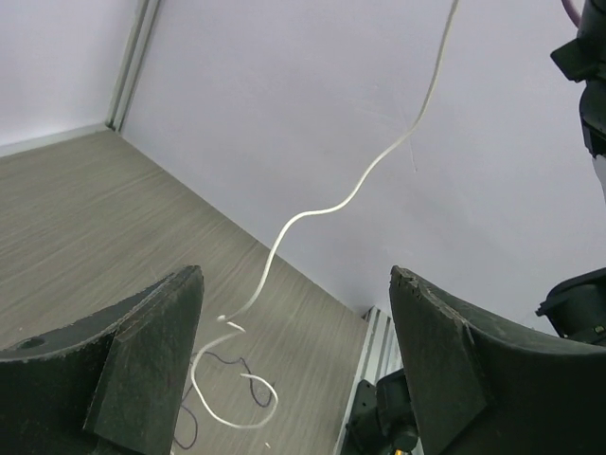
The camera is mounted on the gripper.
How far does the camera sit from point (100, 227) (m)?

Approx. 0.608 metres

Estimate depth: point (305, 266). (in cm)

Approx. 83.1 centimetres

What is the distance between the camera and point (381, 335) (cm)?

Approx. 79.2 centimetres

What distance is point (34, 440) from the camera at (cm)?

Approx. 5.9 centimetres

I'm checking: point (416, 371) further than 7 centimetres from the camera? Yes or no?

Yes

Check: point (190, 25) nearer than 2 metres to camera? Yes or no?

Yes

